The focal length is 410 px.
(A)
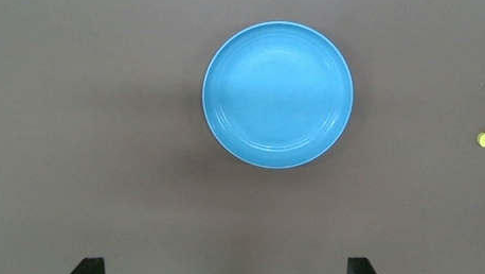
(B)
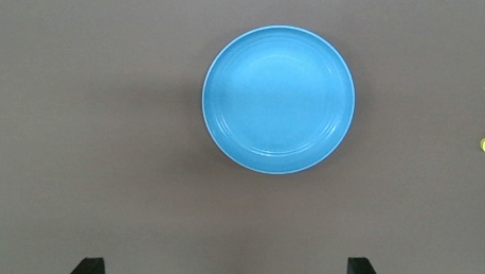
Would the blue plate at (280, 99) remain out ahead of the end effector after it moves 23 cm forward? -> yes
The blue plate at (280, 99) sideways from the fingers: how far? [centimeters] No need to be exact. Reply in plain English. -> Best guess: 5 cm to the right.
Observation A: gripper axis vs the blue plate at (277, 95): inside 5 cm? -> no
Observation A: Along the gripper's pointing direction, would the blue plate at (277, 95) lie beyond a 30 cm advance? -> yes
